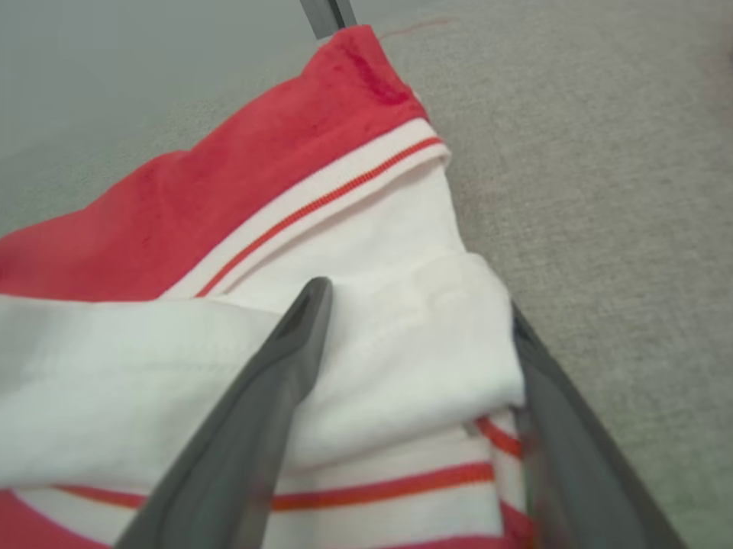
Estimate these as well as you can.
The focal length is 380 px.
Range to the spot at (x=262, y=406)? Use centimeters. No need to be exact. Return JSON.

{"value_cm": 7}

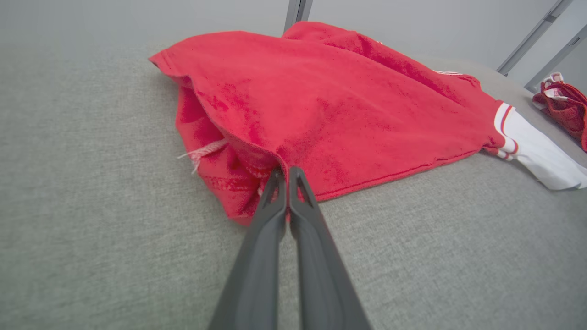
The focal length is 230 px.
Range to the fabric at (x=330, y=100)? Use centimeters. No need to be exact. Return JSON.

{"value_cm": 16}

